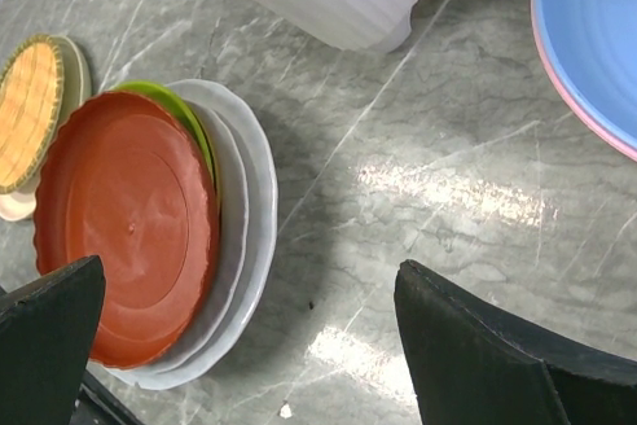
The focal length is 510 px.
Prompt: Which side of the frame, right or left, holds the light blue plate at <610, 14>?
Response: Right

Prompt: In a per-half count of items, which half's total, left or right, does the red plate at <124, 222> not add to?
Response: Right

